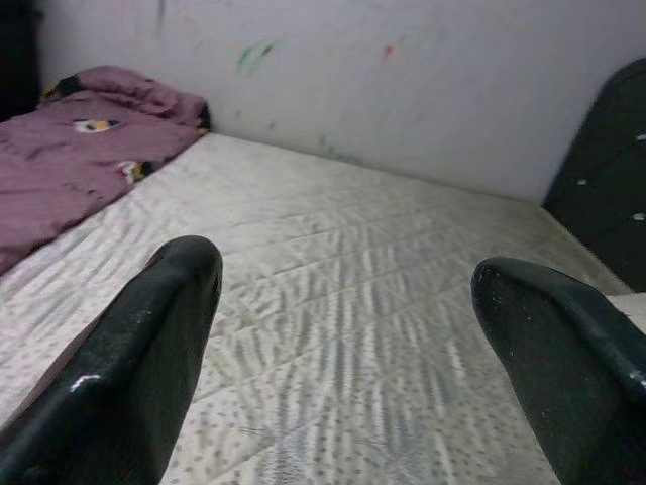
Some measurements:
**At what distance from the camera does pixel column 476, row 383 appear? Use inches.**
25.0 in

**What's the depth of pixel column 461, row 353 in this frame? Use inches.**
27.2 in

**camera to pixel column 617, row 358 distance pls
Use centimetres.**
5.9 cm

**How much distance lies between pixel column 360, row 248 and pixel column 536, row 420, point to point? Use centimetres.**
85.1 cm

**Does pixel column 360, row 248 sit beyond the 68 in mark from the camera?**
no

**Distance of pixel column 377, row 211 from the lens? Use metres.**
1.127 m

